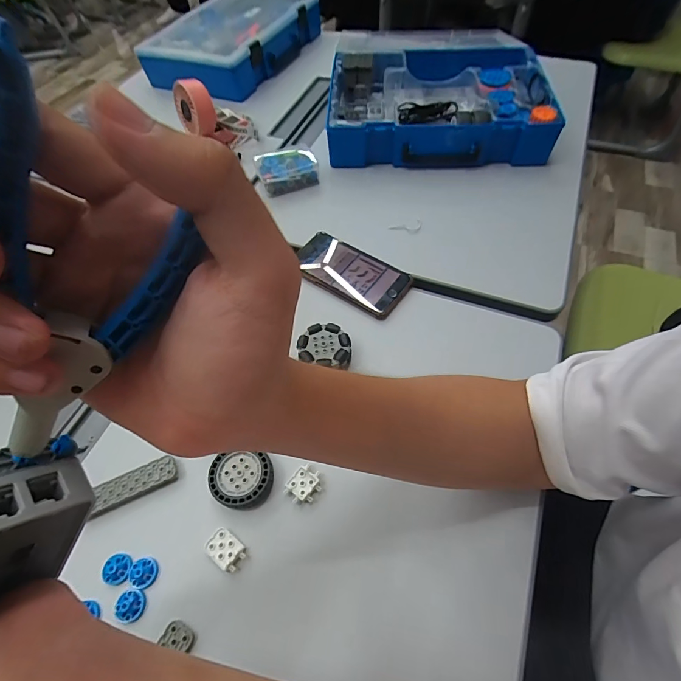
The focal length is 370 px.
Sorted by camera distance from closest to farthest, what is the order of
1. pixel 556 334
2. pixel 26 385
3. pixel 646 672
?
pixel 26 385
pixel 646 672
pixel 556 334

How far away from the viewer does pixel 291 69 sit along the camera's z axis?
0.840 metres

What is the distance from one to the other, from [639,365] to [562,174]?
47.6 cm

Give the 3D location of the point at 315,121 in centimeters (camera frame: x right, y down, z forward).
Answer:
(-4.7, -42.6, 74.7)

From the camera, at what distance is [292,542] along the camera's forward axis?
339 mm

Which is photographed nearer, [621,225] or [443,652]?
[443,652]

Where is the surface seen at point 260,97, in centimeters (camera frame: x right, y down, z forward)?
(-16.8, -51.0, 80.6)

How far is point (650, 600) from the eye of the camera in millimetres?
257

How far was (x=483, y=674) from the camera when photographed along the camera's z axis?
280 mm

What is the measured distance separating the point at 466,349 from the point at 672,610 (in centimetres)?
28.7

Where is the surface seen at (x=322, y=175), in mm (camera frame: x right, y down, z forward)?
(-29, -270, 622)

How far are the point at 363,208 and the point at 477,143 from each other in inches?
7.94

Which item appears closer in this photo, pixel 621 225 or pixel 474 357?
pixel 474 357

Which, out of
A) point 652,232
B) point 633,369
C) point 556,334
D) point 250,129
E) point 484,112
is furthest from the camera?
point 652,232

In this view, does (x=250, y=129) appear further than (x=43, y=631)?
Yes

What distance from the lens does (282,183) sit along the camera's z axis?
596 mm

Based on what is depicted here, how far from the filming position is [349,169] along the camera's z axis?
629 millimetres

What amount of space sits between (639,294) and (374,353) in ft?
2.291

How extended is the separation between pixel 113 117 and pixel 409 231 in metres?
0.496

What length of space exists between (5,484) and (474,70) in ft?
2.680

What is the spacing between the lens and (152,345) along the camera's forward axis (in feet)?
0.462

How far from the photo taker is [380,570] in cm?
32.6

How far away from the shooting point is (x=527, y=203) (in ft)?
1.876
